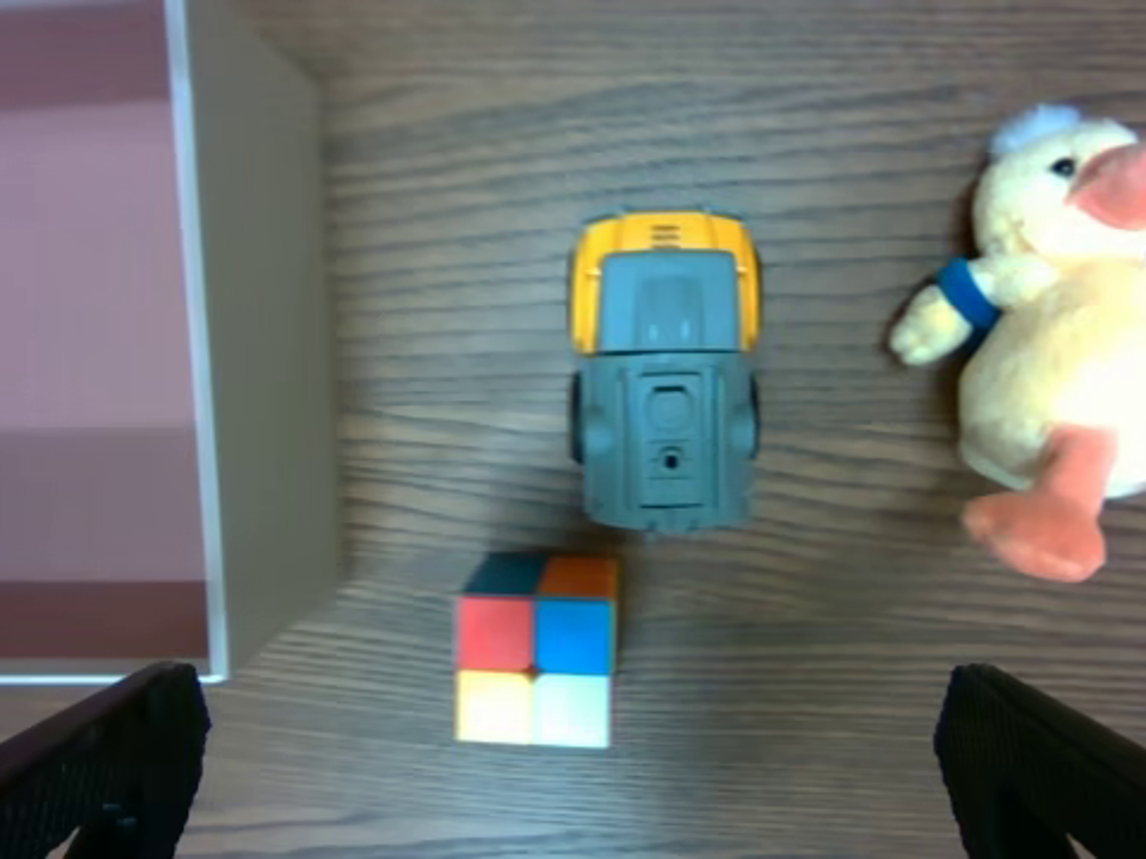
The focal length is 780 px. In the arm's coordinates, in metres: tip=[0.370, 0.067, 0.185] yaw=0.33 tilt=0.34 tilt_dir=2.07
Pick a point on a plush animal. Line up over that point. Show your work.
Plush animal: pixel (1099, 373)
Where the gripper would land: (590, 504)
Offset right in the picture ≈ 0.136 m
Offset up in the picture ≈ 0.039 m
Picture right, in the arm's axes = (cos(yaw), sin(yaw)) = (cos(0.33), sin(0.33)) = (0.946, 0.324)
Picture up, in the arm's axes = (-sin(yaw), cos(yaw)) = (-0.324, 0.946)
Move = offset right · picture right + offset up · picture up = 0.136 · (0.946, 0.324) + 0.039 · (-0.324, 0.946) = (0.116, 0.081) m
Goal = tip + move = (0.370, 0.067) + (0.116, 0.081) = (0.486, 0.148) m
Length of the move = √(0.116² + 0.081²) = 0.141 m
Already lined up (within 0.02 m)? 0.141 ≥ 0.02, so no
